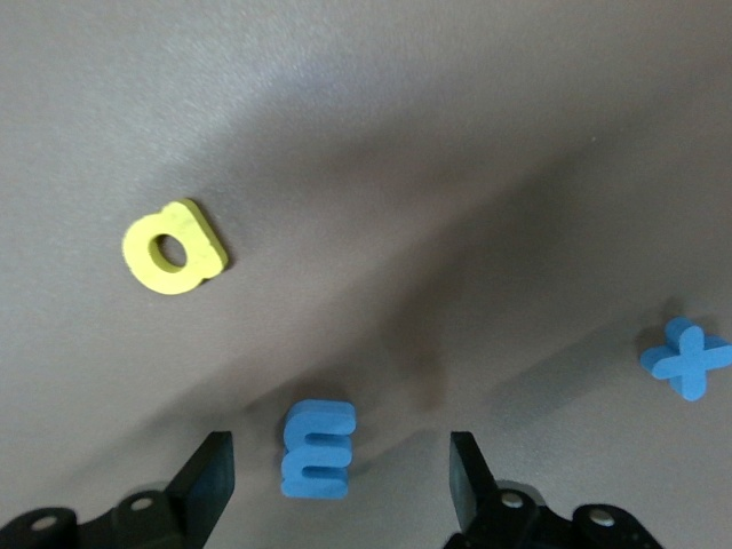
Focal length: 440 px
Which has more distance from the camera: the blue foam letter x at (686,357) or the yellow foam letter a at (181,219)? The blue foam letter x.
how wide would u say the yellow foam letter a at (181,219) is 1 in.
